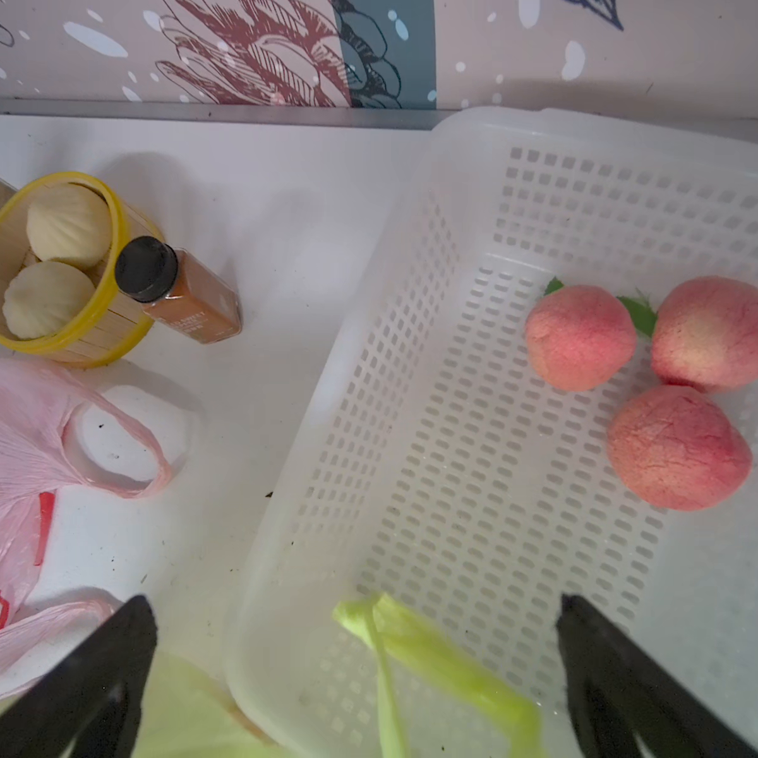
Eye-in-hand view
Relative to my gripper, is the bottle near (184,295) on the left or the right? Left, I think.
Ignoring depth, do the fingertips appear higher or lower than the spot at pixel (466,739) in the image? The fingertips are higher in the image.
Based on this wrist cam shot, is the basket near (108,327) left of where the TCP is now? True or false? True
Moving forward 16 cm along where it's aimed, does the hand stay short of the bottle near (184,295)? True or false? True
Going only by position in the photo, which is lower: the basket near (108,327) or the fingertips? The fingertips are lower in the photo.
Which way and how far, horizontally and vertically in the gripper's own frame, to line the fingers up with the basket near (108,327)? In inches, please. You'd move 8.7 in left and 1.8 in down.
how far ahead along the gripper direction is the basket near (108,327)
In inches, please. I'd say 11.5 in.
